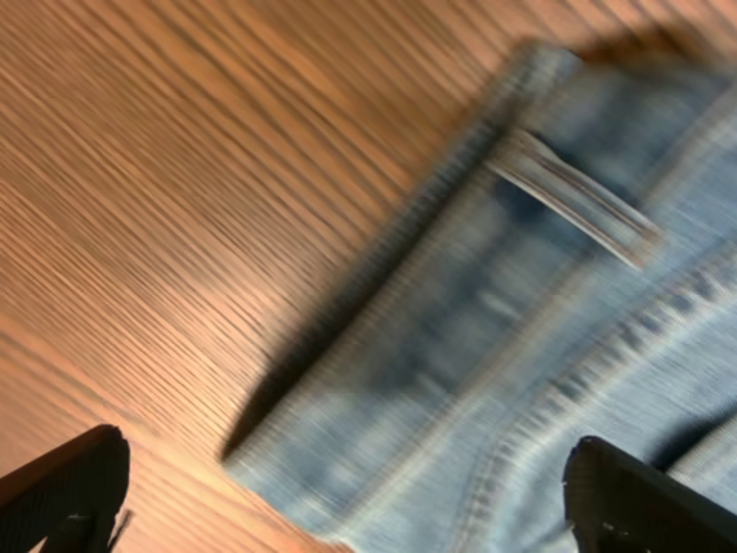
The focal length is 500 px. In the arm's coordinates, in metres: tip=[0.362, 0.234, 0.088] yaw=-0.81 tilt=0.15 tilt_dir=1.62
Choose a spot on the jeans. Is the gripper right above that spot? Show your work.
Jeans: at (605, 306)
Spot straight below the gripper: (368, 325)
Gap right in the picture ≈ 0.064 m
Gap up in the picture ≈ 0.012 m
Picture right, in the arm's axes = (cos(yaw), sin(yaw)) = (cos(-0.81), sin(-0.81)) = (0.689, -0.724)
Picture up, in the arm's axes = (-sin(yaw), cos(yaw)) = (0.724, 0.689)
Move = gap right * picture right + gap up * picture up = 0.064 * (0.689, -0.724) + 0.012 * (0.724, 0.689) = (0.053, -0.038) m
Target = tip + move = (0.362, 0.234) + (0.053, -0.038) = (0.415, 0.196) m
Length of the move = sqrt(0.053^2 + (-0.038)^2) = 0.065 m
Lined up (within 0.02 m)? 0.065 >= 0.02, so no
